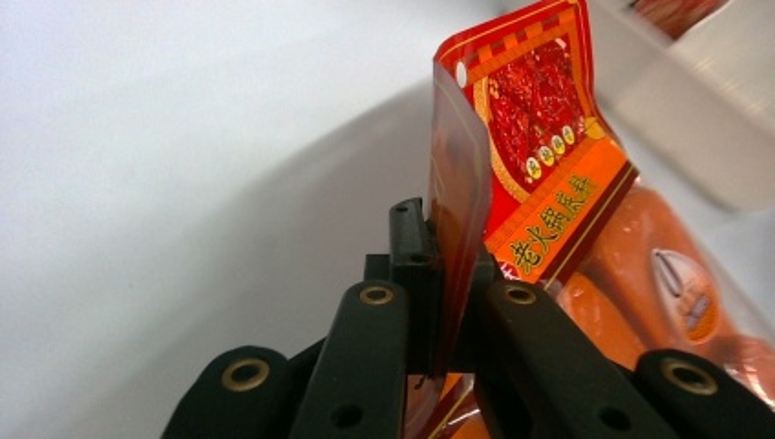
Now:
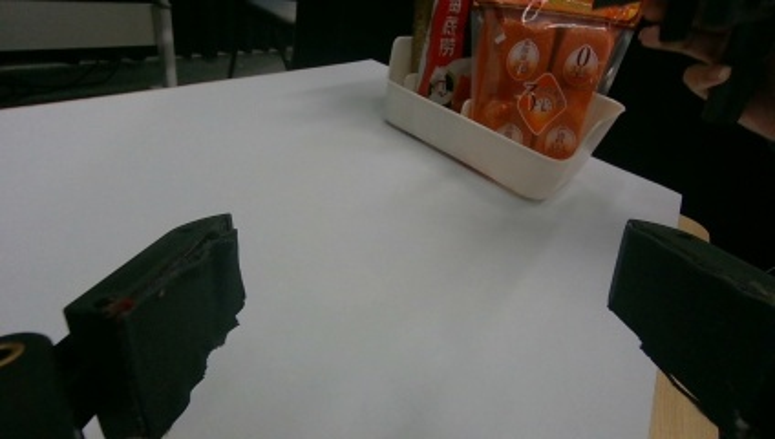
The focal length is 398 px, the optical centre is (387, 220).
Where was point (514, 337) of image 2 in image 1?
out of view
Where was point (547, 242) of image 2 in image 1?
out of view
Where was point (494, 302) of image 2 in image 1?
out of view
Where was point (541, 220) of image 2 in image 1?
out of view
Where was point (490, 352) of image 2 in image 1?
out of view
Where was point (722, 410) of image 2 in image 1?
on the gripper
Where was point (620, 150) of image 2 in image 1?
out of view
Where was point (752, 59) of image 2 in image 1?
out of view
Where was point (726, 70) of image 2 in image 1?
out of view
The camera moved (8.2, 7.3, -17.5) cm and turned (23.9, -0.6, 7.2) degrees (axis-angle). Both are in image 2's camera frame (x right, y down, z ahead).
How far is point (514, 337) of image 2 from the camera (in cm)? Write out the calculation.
Same point in image 1: out of view, so can't triangulate
Estimated depth ≈ 24.7 cm
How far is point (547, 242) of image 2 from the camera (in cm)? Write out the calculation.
Same point in image 1: out of view, so can't triangulate
Estimated depth ≈ 34.1 cm
